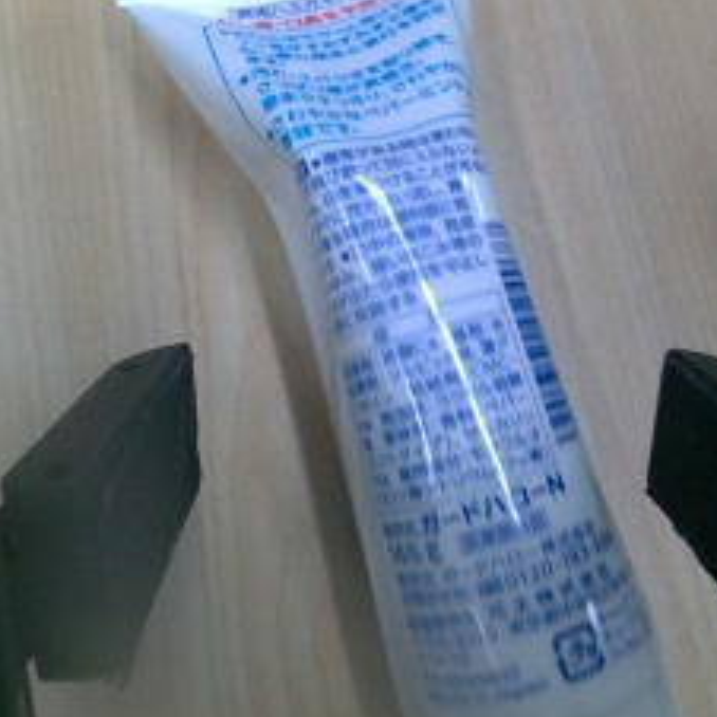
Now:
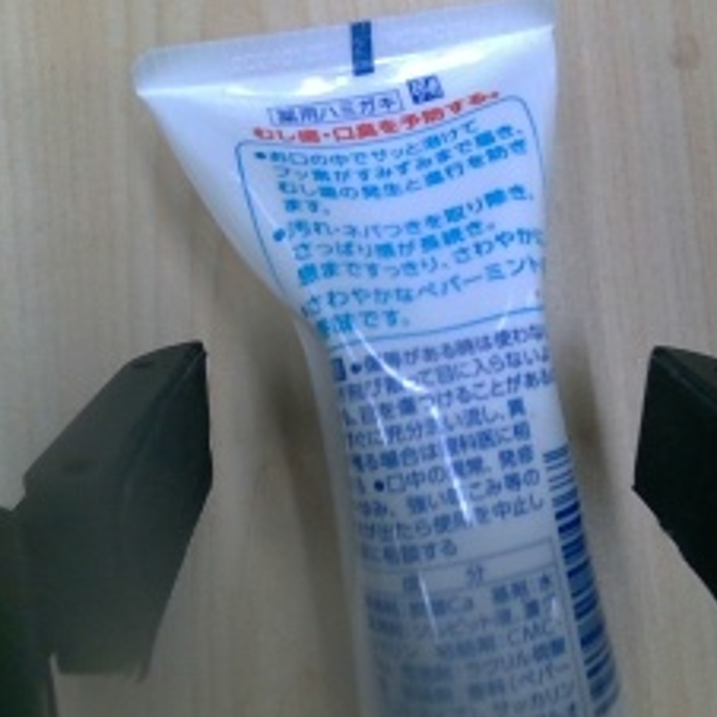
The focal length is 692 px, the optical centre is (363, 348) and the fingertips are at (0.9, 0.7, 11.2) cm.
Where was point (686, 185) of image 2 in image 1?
[596, 73]
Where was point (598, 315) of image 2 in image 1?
[534, 185]
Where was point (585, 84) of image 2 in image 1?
out of view
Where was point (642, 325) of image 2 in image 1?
[573, 192]
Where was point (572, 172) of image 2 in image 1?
[495, 68]
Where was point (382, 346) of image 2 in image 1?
[337, 145]
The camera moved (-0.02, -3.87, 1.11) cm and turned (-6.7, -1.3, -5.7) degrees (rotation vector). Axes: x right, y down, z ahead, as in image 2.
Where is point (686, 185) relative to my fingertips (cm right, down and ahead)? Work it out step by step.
Same point in image 1: (596, 73)
Lens distortion: small
Without the rotation = (596, 73) rotated by (6.7, 1.3, 5.7) degrees = (659, -1)
Shift in y = -1 - 185 = -186 px
Pixels from centre = -1 - 348 = -349 px
Depth = (focal length * move down - pixels from centre * move ahead) / shift = (692 * (-3.87) - (-349) * 1.11) / (-186) = (-2678.04 - (-387.39)) / (-186) = -2290.65 / (-186) = 12.3 cm
Right of the camera = (x - centre x) * depth / focal length = (686 - 363) * 12.3 / 692 = 5.7 cm
Down from the camera = (y - centre y) * depth / focal length = (185 - 348) * 12.3 / 692 = -2.9 cm
Offset = (right, down, depth) - fingertips = (5.7, -2.9, 12.3) - (0.9, 0.7, 11.2) = (4.8, -3.6, 1.1) cm
Would the fingertips close on that exact spot? no
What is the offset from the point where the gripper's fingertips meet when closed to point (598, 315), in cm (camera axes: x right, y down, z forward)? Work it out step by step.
Same point in image 1: (534, 185)
Lens distortion: small
Without the rotation = (534, 185) rotated by (6.7, 1.3, 5.7) degrees = (577, 115)
Shift in y = 115 - 315 = -200 px
Pixels from centre = 115 - 348 = -233 px
Depth = (focal length * move down - pixels from centre * move ahead) / shift = (692 * (-3.87) - (-233) * 1.11) / (-200) = (-2678.04 - (-258.63)) / (-200) = -2419.41 / (-200) = 12.1 cm
Right of the camera = (x - centre x) * depth / focal length = (598 - 363) * 12.1 / 692 = 4.1 cm
Down from the camera = (y - centre y) * depth / focal length = (315 - 348) * 12.1 / 692 = -0.6 cm
Offset = (right, down, depth) - fingertips = (4.1, -0.6, 12.1) - (0.9, 0.7, 11.2) = (3.2, -1.3, 0.9) cm
Would the fingertips close on that exact spot? maybe
